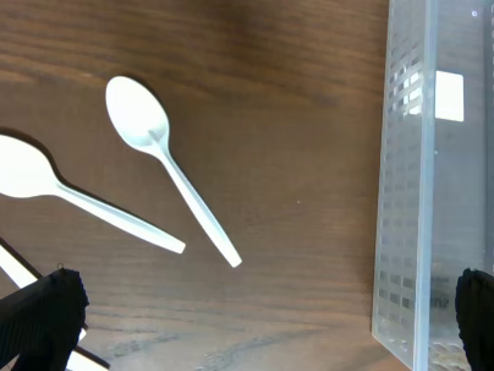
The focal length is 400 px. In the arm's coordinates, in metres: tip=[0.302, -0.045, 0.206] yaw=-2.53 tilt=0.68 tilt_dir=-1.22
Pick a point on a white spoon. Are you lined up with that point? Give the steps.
White spoon: at (3, 161)
Going straight down, the gripper lands at: (205, 250)
Offset right in the image: about -0.148 m
Offset up in the image: about 0.062 m
Image right, in the arm's axes = (cos(yaw), sin(yaw)) = (cos(-2.53), sin(-2.53)) = (-0.819, -0.574)
Image up, in the arm's axes = (-sin(yaw), cos(yaw)) = (0.574, -0.819)
Move = offset right * image right + offset up * image up = -0.148 * (-0.819, -0.574) + 0.062 * (0.574, -0.819) = (0.157, 0.034) m
New position = tip + move = (0.302, -0.045) + (0.157, 0.034) = (0.459, -0.011) m
Distance to move = sqrt(0.157^2 + 0.034^2) = 0.161 m
Lined up (within 0.02 m)? 0.161 >= 0.02, so no
